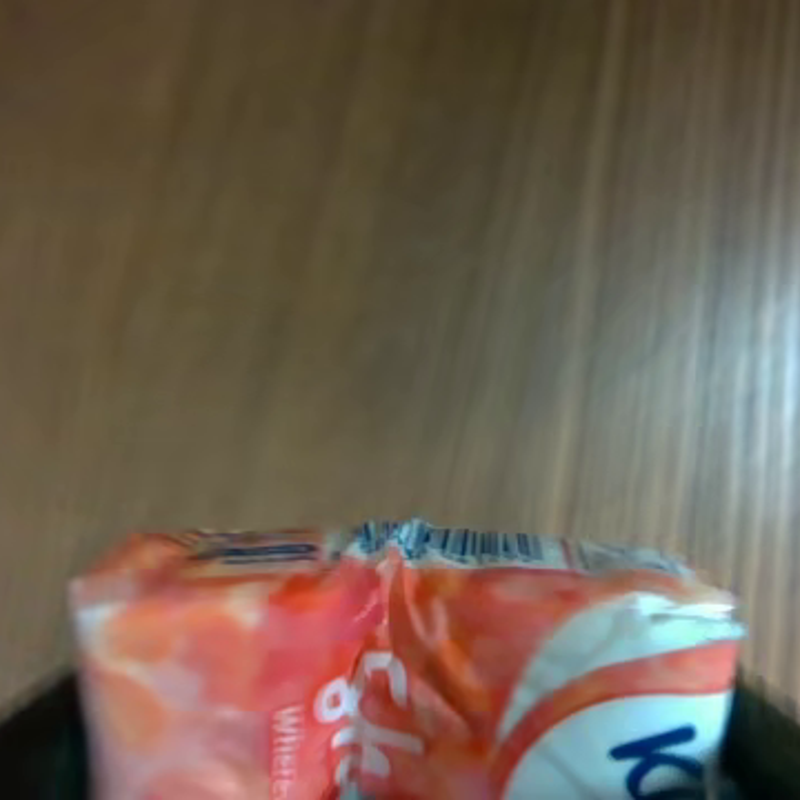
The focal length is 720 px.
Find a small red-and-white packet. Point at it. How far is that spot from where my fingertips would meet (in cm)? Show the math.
Where the fingertips would meet: at (403, 662), depth: about 9.5 cm
Small red-and-white packet: at (383, 658), depth: about 6.7 cm
Ahead = object depth - fingertip depth = 6.7 - 9.5 = -2.8 cm
Right of the fingertips: about -0.2 cm
Down from the fingertips: about -1.0 cm
Distance = sqrt(ahead^2 + right^2 + down^2) = sqrt((-2.8)^2 + (-0.2)^2 + (-1.0)^2) = 3.0 cm
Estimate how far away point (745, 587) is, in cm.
19.5
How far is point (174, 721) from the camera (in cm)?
6.3
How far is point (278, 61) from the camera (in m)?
0.21
